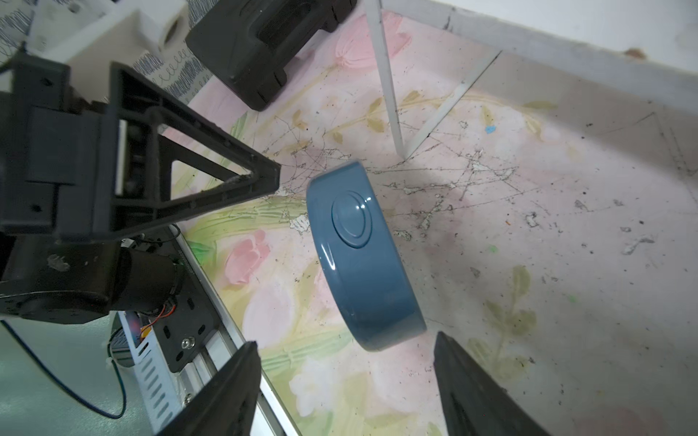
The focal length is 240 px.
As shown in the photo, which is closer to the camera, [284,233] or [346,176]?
[346,176]

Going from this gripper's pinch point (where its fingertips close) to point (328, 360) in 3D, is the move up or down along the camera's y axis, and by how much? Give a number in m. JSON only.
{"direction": "down", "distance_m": 0.078}

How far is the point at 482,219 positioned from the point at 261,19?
367 mm

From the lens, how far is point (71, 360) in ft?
1.075

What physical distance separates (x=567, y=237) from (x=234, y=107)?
45.1 cm

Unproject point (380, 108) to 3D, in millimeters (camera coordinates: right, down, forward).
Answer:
(43, -121, 303)

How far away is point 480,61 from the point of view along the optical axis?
10.91 inches

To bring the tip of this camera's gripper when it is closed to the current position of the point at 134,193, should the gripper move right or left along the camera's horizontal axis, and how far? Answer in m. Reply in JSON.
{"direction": "left", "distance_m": 0.088}

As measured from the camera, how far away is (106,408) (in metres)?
0.285

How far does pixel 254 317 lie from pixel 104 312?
0.133 meters

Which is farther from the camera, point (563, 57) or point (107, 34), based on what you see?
point (107, 34)

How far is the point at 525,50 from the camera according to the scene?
95 millimetres

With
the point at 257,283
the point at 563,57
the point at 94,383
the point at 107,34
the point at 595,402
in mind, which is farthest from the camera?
the point at 94,383

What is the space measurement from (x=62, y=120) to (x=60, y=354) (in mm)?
434

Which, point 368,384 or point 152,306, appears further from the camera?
point 152,306

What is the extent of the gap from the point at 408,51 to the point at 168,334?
0.440 meters

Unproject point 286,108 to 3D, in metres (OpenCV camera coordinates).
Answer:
(-0.087, -0.144, 0.357)

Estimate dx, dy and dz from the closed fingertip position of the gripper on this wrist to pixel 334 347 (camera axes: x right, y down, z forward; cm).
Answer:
(-1.1, 6.7, 13.5)

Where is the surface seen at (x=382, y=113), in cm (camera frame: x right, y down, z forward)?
(4.5, -11.3, 29.9)

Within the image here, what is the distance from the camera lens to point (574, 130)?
0.223 metres

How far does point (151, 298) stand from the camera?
27.7 cm

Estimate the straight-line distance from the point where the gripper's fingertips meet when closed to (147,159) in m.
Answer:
0.113

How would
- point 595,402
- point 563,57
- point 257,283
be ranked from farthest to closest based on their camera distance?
point 257,283
point 595,402
point 563,57

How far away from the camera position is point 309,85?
14.03 inches

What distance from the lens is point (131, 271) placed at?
0.256 m

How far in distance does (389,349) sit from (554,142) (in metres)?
0.232

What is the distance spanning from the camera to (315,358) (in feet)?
0.762
